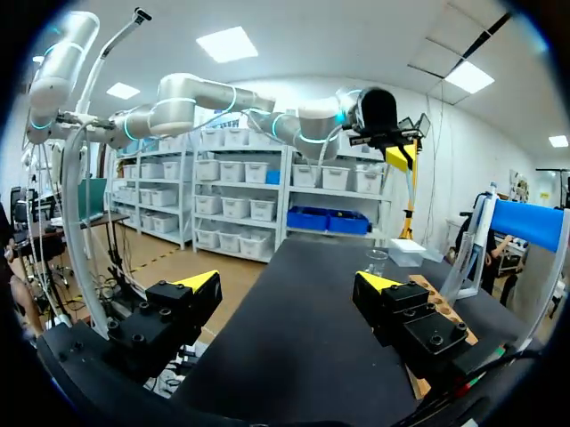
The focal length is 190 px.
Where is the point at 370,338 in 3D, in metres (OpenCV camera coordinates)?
(0.140, 0.225, 0.244)

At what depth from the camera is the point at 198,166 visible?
6.784 ft

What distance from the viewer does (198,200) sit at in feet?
7.10

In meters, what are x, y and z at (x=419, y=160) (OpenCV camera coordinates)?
(1.811, -0.657, 2.084)

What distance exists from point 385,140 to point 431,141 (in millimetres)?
2700

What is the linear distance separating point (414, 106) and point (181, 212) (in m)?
3.66

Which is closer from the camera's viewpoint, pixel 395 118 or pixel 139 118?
pixel 395 118

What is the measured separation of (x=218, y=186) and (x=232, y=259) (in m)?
1.08

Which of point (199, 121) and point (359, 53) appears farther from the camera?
point (199, 121)

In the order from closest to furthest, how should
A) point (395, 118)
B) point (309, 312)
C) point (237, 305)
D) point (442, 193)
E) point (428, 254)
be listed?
point (395, 118) → point (309, 312) → point (428, 254) → point (237, 305) → point (442, 193)

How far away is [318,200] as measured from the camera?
244.5cm

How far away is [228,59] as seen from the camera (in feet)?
5.90

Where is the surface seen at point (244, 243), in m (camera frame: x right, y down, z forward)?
(-0.512, 0.406, 2.101)

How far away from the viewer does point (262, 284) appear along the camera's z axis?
0.43m

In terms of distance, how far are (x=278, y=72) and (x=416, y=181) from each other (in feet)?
8.22

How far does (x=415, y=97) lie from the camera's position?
6.496ft

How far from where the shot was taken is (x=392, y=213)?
71.84 inches

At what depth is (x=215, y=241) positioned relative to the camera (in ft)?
7.24

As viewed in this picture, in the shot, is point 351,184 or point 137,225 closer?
point 351,184

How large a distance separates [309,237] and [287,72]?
7.710ft

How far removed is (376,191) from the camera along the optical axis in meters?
1.82

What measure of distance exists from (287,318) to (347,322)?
115mm

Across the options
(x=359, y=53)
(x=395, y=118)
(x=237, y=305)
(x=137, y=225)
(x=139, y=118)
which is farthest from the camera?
(x=137, y=225)
